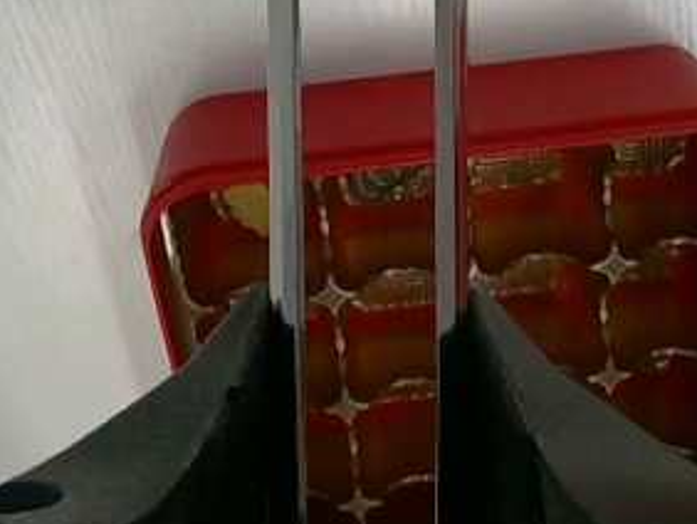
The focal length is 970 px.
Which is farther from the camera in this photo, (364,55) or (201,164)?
(364,55)

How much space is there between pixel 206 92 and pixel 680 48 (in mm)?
153

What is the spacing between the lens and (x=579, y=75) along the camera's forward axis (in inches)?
11.52

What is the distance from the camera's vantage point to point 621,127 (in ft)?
0.858

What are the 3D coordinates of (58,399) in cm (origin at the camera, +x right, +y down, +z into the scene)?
(-10.8, 5.0, 37.0)

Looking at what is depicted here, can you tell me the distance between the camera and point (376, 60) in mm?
305

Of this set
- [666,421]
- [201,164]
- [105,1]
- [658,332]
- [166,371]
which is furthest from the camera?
[166,371]

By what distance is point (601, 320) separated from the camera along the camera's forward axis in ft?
1.016

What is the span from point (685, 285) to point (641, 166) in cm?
4.5

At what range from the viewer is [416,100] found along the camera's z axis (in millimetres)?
289

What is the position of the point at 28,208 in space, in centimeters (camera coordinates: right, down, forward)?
(-10.7, -1.8, 32.8)

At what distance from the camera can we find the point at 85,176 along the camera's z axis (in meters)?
0.323

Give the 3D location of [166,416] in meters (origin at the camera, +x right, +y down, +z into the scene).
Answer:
(-0.017, 0.015, 0.096)

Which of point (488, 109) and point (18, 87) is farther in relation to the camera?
point (18, 87)

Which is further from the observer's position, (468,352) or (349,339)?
(349,339)

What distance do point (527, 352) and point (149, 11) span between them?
0.216 metres

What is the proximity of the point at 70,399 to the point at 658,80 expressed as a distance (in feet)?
0.783

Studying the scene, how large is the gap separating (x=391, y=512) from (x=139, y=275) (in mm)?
121

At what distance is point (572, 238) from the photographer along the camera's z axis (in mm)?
293

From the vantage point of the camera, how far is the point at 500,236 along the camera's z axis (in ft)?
0.962

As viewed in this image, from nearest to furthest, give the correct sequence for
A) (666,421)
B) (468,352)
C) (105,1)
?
1. (468,352)
2. (105,1)
3. (666,421)

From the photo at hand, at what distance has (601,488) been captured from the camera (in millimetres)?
75
